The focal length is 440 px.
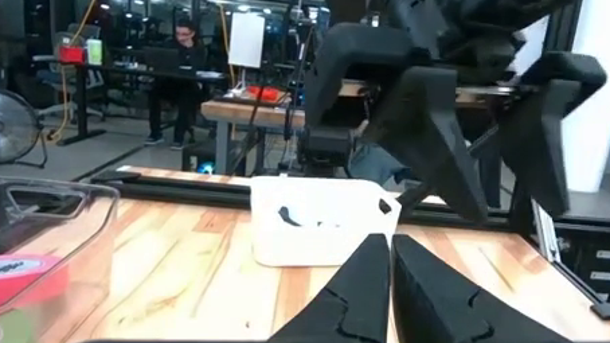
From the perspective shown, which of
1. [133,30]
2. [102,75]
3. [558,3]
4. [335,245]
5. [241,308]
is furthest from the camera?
[133,30]

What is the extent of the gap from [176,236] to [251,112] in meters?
1.400

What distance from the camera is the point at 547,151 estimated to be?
23.0cm

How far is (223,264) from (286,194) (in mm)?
156

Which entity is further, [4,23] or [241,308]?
[4,23]

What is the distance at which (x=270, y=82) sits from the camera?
227.4 cm

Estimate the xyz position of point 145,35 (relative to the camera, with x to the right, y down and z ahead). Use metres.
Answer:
(-1.486, -1.281, 4.284)

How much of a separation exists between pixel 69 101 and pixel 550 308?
4058 mm

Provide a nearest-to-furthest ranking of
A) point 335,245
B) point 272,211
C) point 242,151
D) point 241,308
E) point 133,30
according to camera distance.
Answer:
point 241,308
point 335,245
point 272,211
point 242,151
point 133,30

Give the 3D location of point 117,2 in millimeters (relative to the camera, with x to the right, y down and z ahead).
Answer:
(-1768, -1613, 4346)

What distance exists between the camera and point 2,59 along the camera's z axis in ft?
12.981

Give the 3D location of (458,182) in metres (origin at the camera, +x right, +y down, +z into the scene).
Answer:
(0.075, 0.005, 0.206)

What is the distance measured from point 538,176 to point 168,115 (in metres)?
3.908

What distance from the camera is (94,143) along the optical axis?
4036 millimetres

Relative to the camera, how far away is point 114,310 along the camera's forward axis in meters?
0.444

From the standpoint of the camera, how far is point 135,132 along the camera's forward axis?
13.766ft

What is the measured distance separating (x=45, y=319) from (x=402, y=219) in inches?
20.60

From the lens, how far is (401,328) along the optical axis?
0.089 m

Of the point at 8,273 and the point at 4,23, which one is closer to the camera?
the point at 8,273

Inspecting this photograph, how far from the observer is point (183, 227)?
65.3 centimetres

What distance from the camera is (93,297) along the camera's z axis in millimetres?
455

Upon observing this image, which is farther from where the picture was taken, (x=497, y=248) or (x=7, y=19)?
(x=7, y=19)

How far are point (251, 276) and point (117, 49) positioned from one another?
3.712 m
